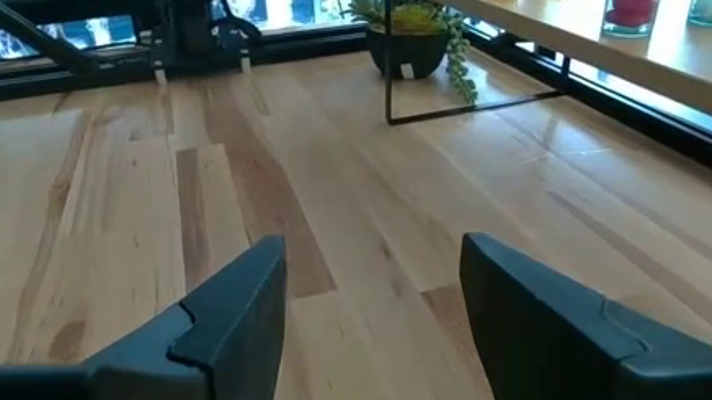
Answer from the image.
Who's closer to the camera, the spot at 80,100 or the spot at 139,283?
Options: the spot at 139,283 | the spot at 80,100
the spot at 139,283
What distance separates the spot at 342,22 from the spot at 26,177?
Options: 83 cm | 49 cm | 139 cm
49 cm
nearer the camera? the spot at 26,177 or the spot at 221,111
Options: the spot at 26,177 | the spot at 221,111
the spot at 26,177
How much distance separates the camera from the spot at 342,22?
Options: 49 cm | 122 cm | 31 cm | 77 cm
77 cm
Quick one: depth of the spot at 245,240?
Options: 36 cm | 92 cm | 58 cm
36 cm
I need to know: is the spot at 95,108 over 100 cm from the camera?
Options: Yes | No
No
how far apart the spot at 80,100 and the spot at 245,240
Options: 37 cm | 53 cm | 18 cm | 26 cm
37 cm
